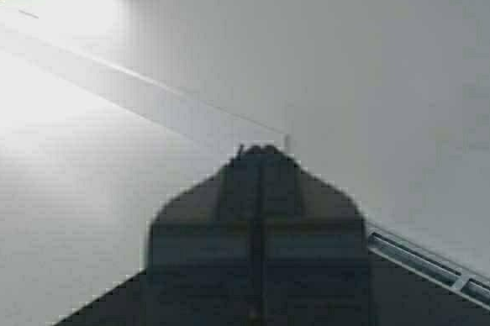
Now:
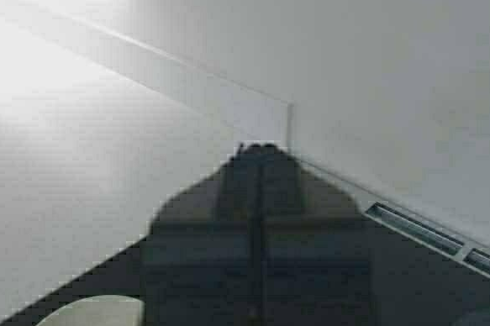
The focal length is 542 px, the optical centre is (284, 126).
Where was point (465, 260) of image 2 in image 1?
[464, 291]
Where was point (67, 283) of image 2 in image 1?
[67, 317]
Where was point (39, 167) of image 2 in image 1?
[39, 201]
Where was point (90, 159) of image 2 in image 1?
[90, 192]
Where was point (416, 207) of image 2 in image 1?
[414, 238]
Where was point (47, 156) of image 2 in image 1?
[47, 189]
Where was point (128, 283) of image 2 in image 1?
[127, 317]
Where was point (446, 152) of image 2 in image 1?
[443, 183]
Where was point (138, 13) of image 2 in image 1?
[138, 47]
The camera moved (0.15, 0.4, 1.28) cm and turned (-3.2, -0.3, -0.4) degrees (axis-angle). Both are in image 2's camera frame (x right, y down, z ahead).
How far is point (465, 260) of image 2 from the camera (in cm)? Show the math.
Same point in image 1: (464, 291)
Lens distortion: small
With the camera's turn undone = (464, 291) rotated by (3.2, 0.3, 0.4) degrees = (463, 260)
Shift in x = 463 - 465 = -2 px, too small to triangulate
Depth: about 78.2 cm
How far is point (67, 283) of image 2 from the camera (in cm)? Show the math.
Same point in image 1: (67, 317)
Lens distortion: small
With the camera's turn undone = (67, 317) rotated by (3.2, 0.3, 0.4) degrees = (73, 282)
Shift in x = 73 - 67 = 6 px, too small to triangulate
Depth: about 68.7 cm
